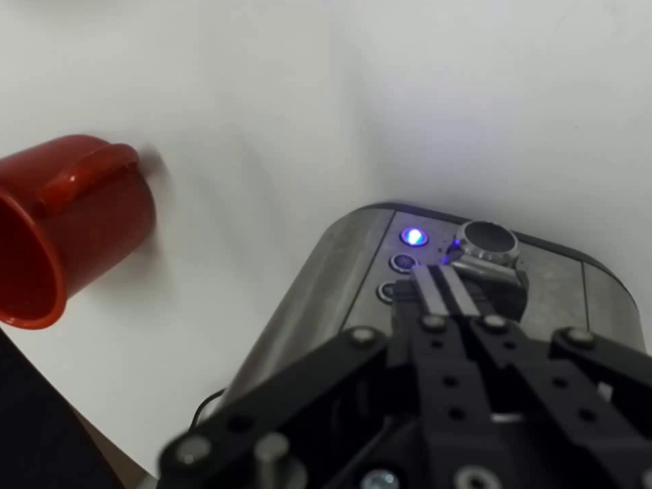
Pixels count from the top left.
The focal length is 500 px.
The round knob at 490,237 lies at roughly 188mm from the camera.
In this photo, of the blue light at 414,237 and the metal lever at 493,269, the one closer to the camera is the metal lever.
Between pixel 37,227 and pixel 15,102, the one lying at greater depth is pixel 15,102.
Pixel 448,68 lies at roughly 226mm from the camera.
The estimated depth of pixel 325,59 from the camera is 244mm.
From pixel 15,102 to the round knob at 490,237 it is 309mm.
